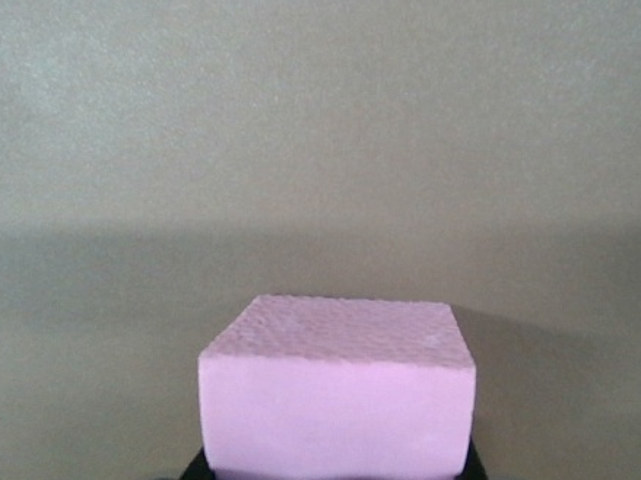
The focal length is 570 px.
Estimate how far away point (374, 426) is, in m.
0.118
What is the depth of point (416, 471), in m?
0.120
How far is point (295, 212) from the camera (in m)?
0.174
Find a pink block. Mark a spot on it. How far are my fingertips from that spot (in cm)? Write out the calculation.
Where the fingertips would meet: pixel (344, 462), depth: about 16.4 cm
Pink block: pixel (324, 388), depth: about 11.7 cm
Ahead = object depth - fingertip depth = 11.7 - 16.4 = -4.7 cm
Right of the fingertips: about -0.1 cm
Down from the fingertips: about -3.3 cm
Distance = sqrt(ahead^2 + right^2 + down^2) = sqrt((-4.7)^2 + (-0.1)^2 + (-3.3)^2) = 5.7 cm
